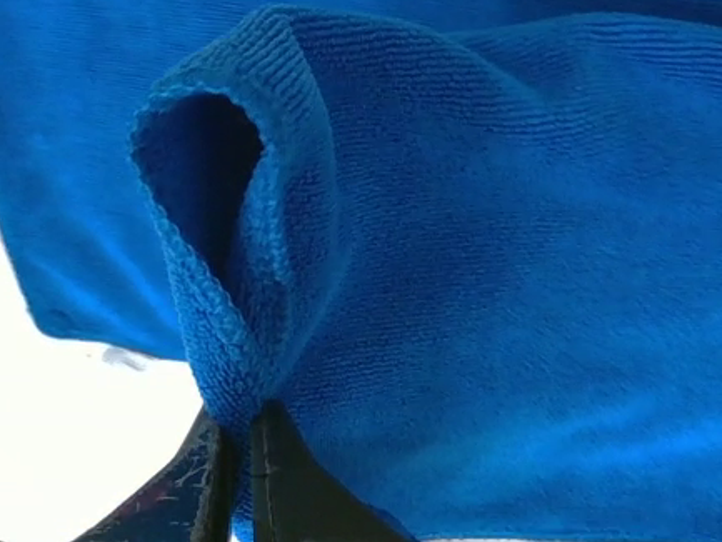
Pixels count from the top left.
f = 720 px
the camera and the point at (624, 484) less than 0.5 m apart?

Yes.

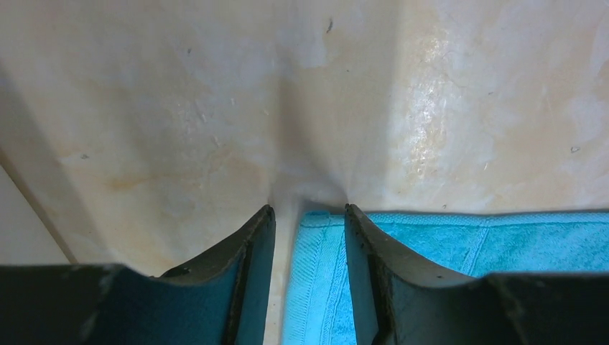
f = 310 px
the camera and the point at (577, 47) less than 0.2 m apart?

Yes.

